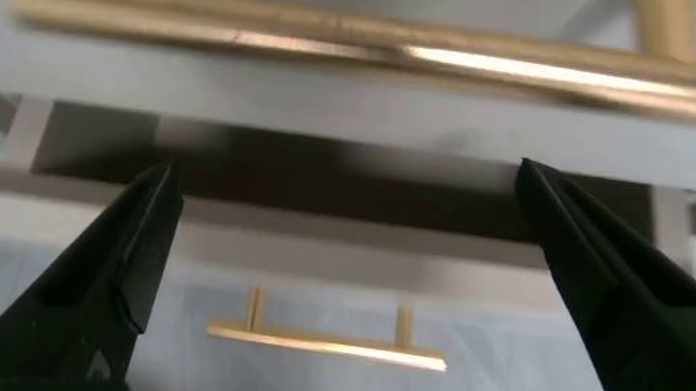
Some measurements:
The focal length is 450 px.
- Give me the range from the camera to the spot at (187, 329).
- 666 mm
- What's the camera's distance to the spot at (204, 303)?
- 677 mm
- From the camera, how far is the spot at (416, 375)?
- 667 mm
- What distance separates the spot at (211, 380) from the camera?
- 652 mm
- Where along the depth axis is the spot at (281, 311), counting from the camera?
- 679 mm
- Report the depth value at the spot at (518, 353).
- 680 mm
